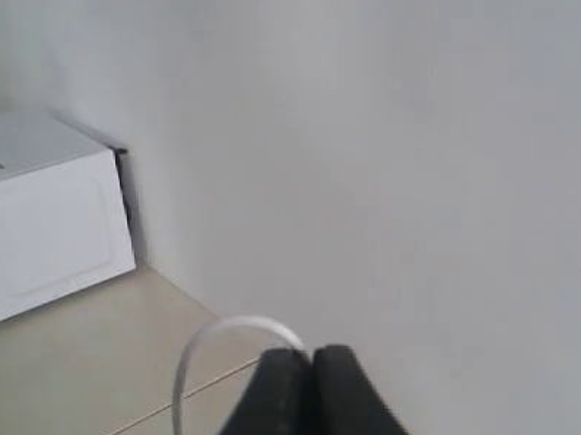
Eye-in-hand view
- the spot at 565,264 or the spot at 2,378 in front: the spot at 565,264
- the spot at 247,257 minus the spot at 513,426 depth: 34.9 cm
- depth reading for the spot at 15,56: 165.2 cm
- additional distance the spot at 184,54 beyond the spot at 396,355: 17.6 cm
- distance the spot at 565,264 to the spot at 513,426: 20.0 cm
